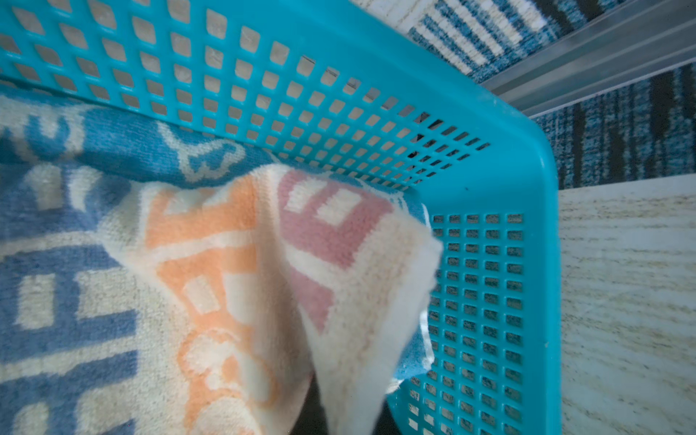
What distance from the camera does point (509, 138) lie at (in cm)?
14.4

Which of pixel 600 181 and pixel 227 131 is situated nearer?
pixel 227 131

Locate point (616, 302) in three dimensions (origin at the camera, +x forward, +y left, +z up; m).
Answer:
(0.144, -0.161, -0.049)

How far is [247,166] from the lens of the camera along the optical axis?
0.448 ft

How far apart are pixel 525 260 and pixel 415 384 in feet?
0.413

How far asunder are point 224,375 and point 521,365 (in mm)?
172

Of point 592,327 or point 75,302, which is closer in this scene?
point 75,302

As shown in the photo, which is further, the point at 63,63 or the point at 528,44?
the point at 528,44

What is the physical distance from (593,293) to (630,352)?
3.1cm

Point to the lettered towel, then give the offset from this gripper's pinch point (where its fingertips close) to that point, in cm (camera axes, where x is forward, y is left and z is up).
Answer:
(233, 264), offset (0.0, 4.1, 3.3)

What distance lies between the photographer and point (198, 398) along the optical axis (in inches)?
4.18

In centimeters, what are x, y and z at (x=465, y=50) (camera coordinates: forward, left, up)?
(20.5, -10.2, 12.9)

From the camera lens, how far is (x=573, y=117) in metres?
0.187

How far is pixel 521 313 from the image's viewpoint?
0.158 meters

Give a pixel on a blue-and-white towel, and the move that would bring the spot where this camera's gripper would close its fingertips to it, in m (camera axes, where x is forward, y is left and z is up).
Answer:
[124,150], offset (0.014, 0.097, 0.077)

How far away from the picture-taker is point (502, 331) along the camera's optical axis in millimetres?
164

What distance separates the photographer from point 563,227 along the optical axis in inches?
6.88

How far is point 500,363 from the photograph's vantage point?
162 mm

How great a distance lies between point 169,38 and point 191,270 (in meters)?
0.079
